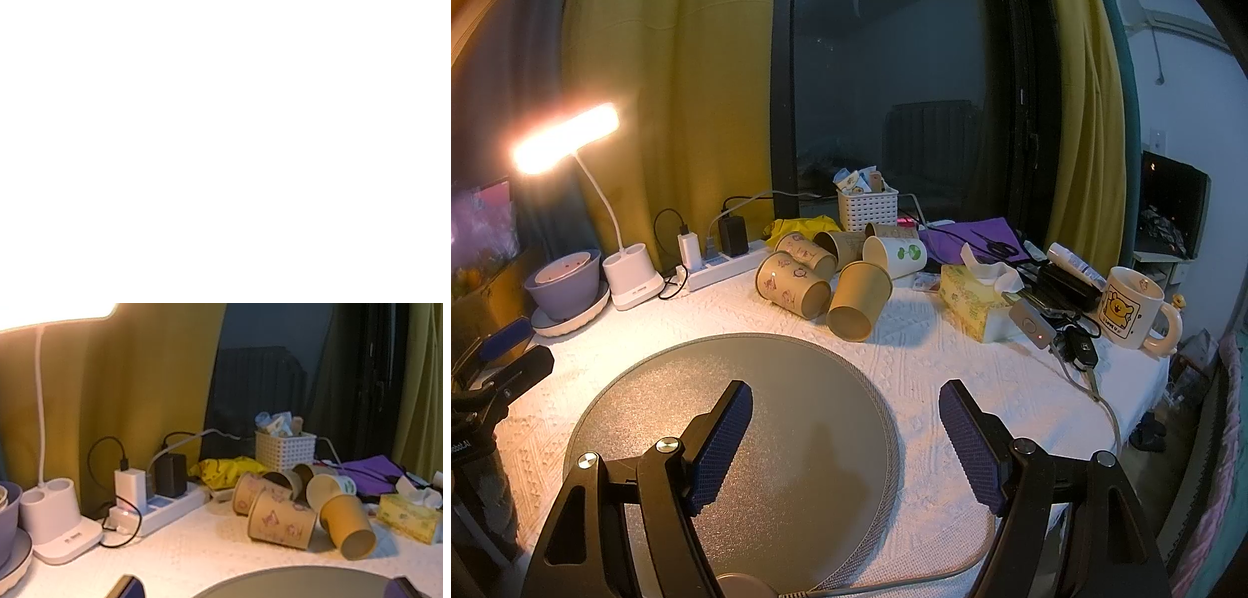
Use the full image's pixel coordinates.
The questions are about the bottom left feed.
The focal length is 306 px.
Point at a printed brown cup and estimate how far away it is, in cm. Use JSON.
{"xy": [281, 519], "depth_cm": 39.6}
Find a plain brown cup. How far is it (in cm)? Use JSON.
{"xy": [347, 521], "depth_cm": 39.1}
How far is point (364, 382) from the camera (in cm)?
113.1
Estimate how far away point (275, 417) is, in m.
0.626
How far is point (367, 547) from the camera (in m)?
0.389
